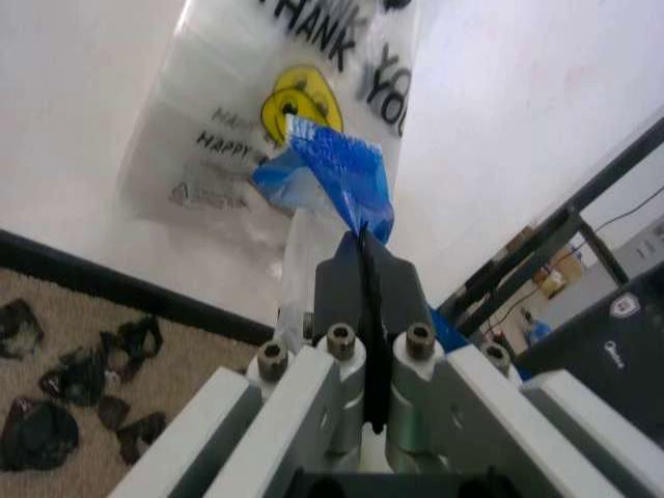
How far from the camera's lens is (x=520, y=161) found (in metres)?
0.563

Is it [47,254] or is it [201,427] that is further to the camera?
[47,254]

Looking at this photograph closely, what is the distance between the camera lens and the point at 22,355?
42.0 cm

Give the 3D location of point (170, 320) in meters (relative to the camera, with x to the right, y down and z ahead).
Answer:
(-0.279, 0.091, 0.583)

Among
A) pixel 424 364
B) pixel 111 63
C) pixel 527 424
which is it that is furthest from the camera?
pixel 111 63

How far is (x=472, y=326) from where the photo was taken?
122.1 cm

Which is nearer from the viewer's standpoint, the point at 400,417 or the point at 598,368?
the point at 400,417

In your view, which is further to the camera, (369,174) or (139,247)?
(139,247)

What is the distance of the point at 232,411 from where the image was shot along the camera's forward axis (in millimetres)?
69

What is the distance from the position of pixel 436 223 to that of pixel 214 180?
1.266ft

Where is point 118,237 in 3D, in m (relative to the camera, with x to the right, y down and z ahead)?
(-0.300, -0.014, 0.472)

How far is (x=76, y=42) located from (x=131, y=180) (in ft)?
0.358

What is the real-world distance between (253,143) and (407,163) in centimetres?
23.3

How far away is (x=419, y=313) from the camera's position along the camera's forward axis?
0.321ft

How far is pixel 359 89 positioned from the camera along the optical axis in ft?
1.268

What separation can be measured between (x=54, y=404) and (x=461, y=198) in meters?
0.632

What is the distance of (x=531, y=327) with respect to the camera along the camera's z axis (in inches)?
92.29

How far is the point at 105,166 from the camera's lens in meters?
0.409

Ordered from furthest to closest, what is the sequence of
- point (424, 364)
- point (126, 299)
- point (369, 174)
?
point (126, 299) → point (369, 174) → point (424, 364)

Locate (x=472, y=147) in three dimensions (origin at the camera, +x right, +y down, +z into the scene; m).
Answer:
(0.219, -0.119, 0.524)

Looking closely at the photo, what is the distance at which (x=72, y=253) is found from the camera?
47.1 cm

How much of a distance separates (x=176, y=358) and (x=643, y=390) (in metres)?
0.817

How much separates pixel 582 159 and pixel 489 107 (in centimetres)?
24.3
